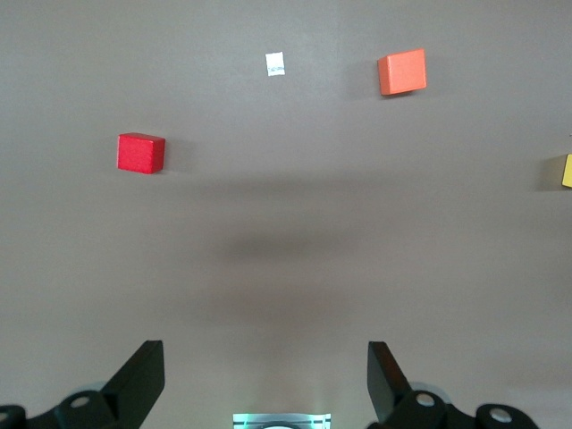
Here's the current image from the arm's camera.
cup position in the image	not in the image
